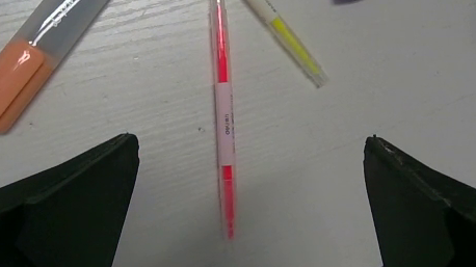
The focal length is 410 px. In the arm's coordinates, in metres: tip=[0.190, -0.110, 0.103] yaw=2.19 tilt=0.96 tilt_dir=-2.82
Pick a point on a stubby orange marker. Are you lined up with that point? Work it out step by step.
Stubby orange marker: pixel (48, 44)
Spot straight below the gripper: (193, 130)
Error right in the picture: about -0.076 m
Error up in the picture: about 0.045 m
Picture right, in the arm's axes = (cos(yaw), sin(yaw)) = (cos(2.19), sin(2.19)) = (-0.580, 0.814)
Picture up, in the arm's axes = (-sin(yaw), cos(yaw)) = (-0.814, -0.580)
Move = error right * picture right + error up * picture up = -0.076 * (-0.580, 0.814) + 0.045 * (-0.814, -0.580) = (0.007, -0.088) m
New position = tip + move = (0.190, -0.110) + (0.007, -0.088) = (0.197, -0.198) m
Distance to move = sqrt(0.007^2 + (-0.088)^2) = 0.088 m
Lined up (within 0.02 m)? 0.088 >= 0.02, so no
